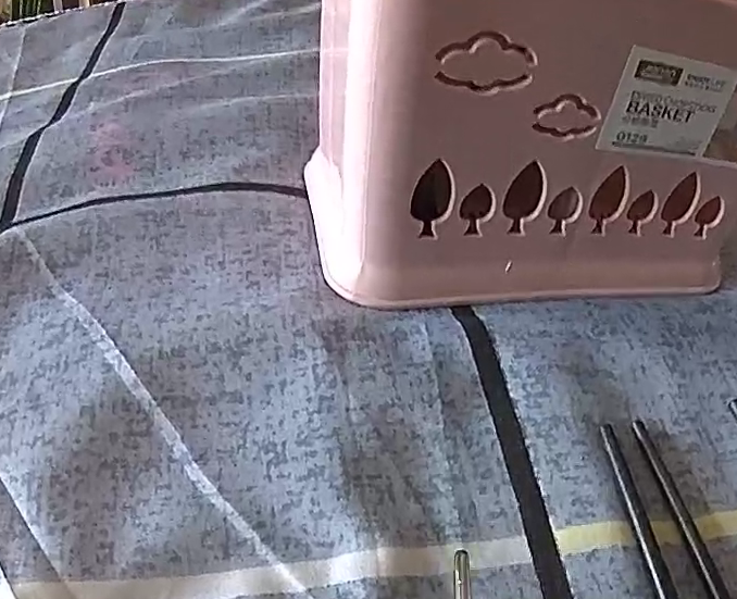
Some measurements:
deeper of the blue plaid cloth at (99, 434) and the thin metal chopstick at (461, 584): the blue plaid cloth
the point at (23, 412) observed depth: 17 cm
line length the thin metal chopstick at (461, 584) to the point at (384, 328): 8 cm
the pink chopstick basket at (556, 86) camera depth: 17 cm
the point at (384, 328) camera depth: 19 cm
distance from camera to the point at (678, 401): 18 cm
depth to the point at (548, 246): 21 cm
